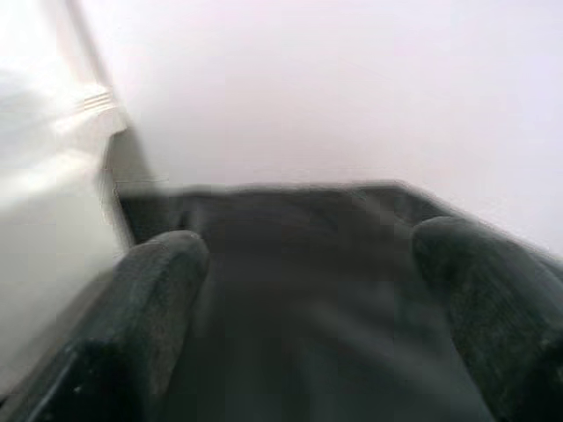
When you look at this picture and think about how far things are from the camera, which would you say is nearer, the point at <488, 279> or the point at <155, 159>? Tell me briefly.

The point at <488, 279> is the nearer one.

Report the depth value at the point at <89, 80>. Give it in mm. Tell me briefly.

Looks like 497 millimeters.

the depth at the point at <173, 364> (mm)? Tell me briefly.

Roughly 77 millimeters.

